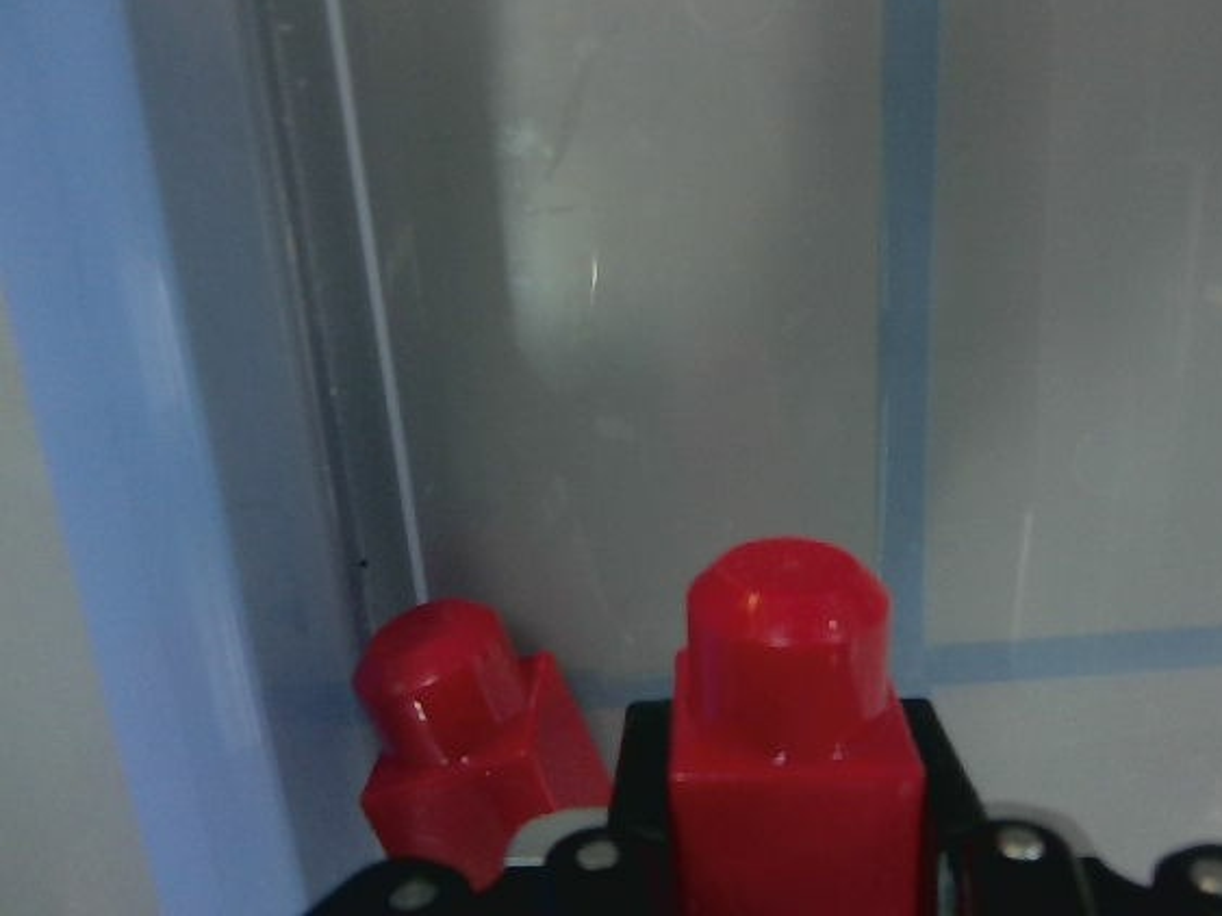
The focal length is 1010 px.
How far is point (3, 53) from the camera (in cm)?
12.0
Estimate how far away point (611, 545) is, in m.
0.196
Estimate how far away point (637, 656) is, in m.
0.204
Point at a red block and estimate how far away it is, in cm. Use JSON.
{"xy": [797, 775], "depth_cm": 11.8}
